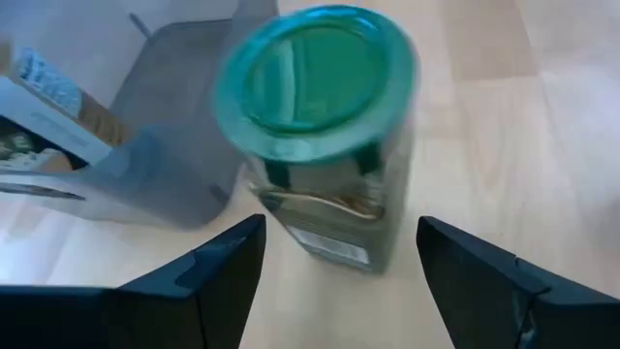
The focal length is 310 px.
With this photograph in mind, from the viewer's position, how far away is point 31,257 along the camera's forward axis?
188 millimetres

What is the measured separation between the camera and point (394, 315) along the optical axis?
0.445ft

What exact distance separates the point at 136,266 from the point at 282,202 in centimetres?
13.3

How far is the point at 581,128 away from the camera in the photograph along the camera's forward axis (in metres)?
0.158

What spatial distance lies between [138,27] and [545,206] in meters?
0.312

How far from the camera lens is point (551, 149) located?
15.6 cm

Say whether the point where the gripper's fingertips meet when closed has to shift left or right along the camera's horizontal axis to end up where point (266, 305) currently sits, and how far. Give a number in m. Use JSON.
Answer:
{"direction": "left", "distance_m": 0.032}

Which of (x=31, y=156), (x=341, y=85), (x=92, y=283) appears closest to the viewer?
(x=341, y=85)

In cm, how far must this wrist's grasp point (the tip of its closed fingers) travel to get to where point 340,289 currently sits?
4.8

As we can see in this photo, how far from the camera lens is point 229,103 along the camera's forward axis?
0.218 ft

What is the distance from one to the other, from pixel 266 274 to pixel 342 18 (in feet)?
0.399

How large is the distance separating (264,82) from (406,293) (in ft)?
0.372

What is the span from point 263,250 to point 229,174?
0.089 m

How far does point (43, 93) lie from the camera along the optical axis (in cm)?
13.4

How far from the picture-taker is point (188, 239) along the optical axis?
172mm

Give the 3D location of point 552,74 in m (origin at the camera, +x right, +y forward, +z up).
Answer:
(0.136, 0.176, 0.059)

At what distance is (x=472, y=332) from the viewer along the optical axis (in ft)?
0.243

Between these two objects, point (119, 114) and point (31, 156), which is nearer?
point (31, 156)

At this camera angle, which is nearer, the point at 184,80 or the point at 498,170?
the point at 498,170

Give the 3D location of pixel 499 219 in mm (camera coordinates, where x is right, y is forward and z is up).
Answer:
(87, 145, -19)

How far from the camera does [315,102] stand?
2.49 inches

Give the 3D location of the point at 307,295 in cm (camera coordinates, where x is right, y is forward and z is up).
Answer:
(-0.2, 14.7, -5.5)

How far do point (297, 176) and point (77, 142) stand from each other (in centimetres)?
14.3

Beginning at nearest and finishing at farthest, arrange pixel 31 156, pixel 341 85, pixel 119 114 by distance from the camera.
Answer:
pixel 341 85
pixel 31 156
pixel 119 114

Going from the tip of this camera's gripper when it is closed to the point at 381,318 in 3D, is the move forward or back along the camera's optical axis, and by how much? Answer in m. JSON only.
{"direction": "forward", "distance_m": 0.027}

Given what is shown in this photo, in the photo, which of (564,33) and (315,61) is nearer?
(315,61)

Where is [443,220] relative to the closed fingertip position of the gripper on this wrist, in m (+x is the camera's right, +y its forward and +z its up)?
(0.053, 0.041, -0.001)
